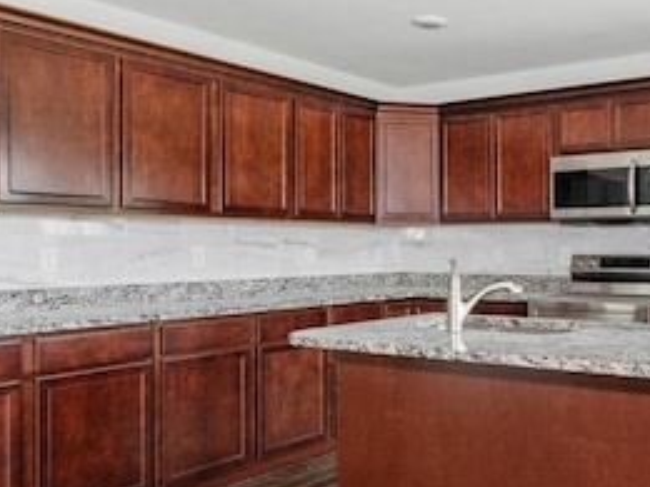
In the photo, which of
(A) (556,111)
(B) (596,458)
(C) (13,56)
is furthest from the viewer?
(A) (556,111)

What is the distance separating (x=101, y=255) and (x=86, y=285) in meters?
0.17

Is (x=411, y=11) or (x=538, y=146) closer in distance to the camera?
(x=411, y=11)

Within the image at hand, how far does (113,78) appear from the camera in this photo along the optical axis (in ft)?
12.9

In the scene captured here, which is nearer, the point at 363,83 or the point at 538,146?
the point at 538,146

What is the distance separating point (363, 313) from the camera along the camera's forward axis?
4.78 metres

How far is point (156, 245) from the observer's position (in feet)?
14.8

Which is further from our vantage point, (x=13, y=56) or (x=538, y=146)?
(x=538, y=146)

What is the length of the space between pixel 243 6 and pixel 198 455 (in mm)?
2248

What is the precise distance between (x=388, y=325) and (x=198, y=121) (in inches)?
73.4

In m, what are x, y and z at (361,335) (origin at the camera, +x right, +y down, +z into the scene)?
(0.13, 0.31, 2.62)

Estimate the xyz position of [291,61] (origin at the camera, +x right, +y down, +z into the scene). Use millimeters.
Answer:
(-177, -1187, 5300)

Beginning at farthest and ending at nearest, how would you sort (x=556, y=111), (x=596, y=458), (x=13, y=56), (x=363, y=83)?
(x=363, y=83)
(x=556, y=111)
(x=13, y=56)
(x=596, y=458)

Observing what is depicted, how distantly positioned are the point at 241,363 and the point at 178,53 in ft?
5.19

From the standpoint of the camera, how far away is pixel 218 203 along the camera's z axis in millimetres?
4387

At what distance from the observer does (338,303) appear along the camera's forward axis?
4599mm

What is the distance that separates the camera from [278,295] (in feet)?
16.4

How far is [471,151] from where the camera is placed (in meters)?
5.24

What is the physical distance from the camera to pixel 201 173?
4293mm

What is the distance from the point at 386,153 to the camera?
5.40 metres

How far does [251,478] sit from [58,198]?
167 cm

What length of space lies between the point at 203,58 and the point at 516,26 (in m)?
1.67

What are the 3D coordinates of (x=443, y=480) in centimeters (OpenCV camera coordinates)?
(39, 78, 251)
